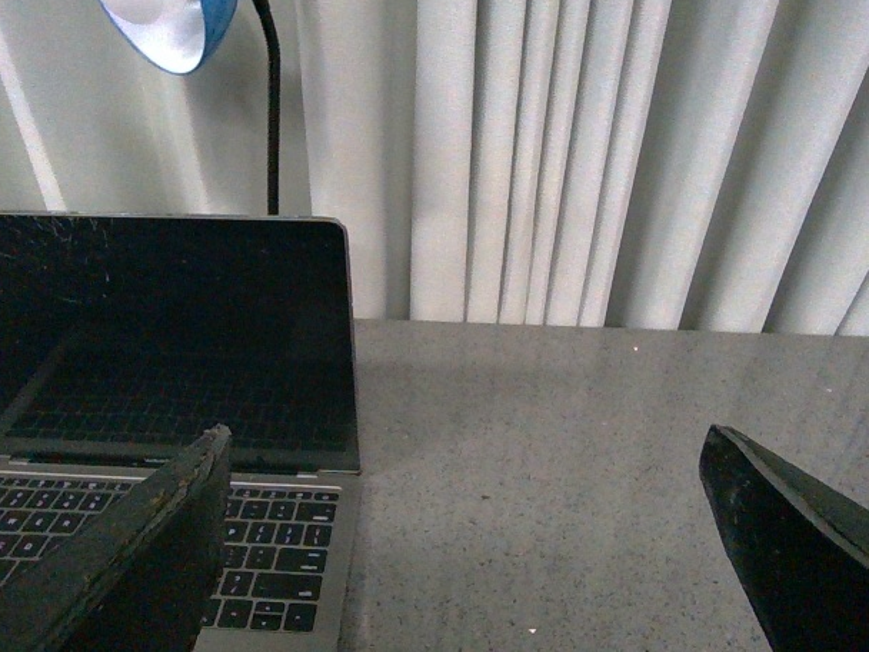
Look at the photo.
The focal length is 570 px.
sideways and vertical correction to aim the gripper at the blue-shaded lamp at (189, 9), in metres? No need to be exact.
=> 0.15 m left, then 0.06 m up
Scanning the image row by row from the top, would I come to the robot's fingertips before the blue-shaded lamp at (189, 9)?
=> no
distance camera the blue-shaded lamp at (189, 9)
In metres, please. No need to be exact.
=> 0.35 m
